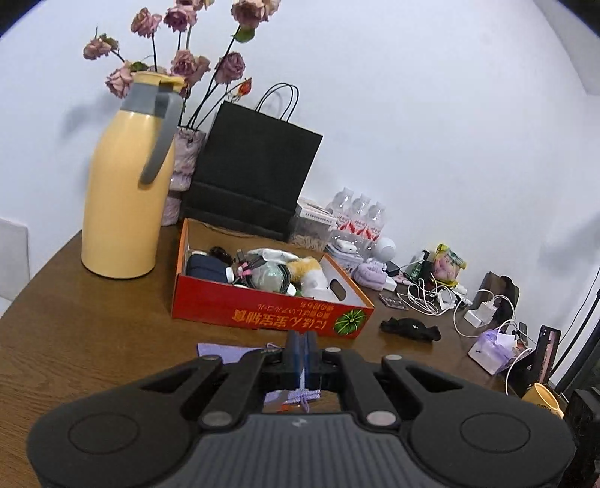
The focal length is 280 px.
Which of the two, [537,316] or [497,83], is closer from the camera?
[497,83]

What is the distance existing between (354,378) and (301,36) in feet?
2.591

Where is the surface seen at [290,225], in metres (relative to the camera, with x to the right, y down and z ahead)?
(-0.026, -0.113, 0.682)

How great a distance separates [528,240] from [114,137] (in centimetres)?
172.5

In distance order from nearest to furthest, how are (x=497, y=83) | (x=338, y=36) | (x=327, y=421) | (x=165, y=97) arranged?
1. (x=327, y=421)
2. (x=165, y=97)
3. (x=338, y=36)
4. (x=497, y=83)

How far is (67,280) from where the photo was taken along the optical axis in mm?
301

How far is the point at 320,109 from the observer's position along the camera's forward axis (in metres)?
0.654

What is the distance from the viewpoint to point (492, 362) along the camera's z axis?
548mm

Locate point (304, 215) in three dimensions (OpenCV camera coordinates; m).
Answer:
(0.008, -0.128, 0.628)

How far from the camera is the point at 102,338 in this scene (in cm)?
25.9

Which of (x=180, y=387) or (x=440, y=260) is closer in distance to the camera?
(x=180, y=387)

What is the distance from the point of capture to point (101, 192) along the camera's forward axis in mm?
298

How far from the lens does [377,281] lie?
29.39 inches

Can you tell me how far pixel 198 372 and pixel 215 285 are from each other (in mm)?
273

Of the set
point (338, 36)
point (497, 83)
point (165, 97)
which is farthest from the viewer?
point (497, 83)

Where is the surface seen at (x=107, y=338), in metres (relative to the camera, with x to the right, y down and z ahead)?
(-0.228, 0.078, 0.264)

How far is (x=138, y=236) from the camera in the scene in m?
0.357

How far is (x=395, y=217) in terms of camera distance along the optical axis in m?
0.869

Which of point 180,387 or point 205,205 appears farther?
point 205,205

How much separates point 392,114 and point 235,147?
0.476 meters

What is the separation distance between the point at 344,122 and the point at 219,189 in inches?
15.33

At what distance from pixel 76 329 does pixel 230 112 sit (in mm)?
515

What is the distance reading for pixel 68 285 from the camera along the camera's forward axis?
0.972ft
